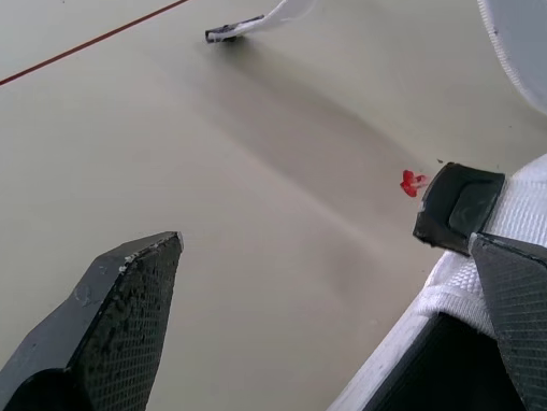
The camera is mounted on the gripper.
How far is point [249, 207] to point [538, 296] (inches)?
4 inches
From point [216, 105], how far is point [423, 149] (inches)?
3 inches
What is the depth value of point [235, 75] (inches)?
7 inches
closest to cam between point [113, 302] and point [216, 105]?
point [113, 302]
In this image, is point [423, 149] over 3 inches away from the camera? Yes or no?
yes
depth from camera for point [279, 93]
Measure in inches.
7 inches
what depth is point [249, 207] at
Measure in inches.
6 inches
